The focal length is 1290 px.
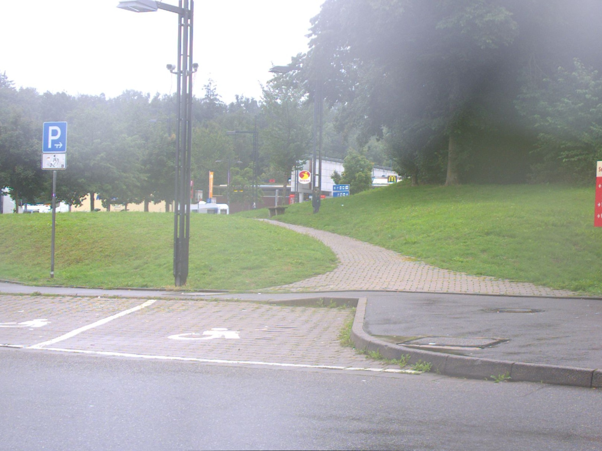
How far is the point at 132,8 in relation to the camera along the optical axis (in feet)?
71.5

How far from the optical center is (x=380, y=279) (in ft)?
75.3

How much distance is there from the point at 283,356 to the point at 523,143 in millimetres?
36990

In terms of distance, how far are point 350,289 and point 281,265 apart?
4.14 metres

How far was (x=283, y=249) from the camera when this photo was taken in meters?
26.5

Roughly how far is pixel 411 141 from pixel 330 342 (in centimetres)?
3983

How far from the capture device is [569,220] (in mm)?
30155

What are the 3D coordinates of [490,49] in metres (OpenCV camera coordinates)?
(6.48, -6.00, 44.12)

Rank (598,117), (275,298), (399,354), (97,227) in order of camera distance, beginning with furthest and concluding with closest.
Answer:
(598,117) > (97,227) > (275,298) > (399,354)

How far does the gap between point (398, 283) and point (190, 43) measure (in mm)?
5696

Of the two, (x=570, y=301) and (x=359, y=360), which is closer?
(x=359, y=360)

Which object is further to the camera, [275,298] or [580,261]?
[580,261]

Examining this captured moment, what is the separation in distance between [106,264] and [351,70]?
21.5m

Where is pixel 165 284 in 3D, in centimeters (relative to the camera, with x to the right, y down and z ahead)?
(-249, 108, 2371)

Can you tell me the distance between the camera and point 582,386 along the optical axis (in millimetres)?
10754

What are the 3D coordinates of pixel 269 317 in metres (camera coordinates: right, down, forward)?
(-0.44, 1.26, 17.95)

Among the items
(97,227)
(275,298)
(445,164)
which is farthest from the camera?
(445,164)

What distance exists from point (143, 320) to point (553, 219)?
49.0 ft

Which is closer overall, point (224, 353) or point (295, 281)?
point (224, 353)

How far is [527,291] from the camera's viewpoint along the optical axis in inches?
785

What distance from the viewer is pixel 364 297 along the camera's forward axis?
18.7 metres

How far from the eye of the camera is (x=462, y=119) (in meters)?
45.0

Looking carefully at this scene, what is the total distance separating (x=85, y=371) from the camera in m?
12.4
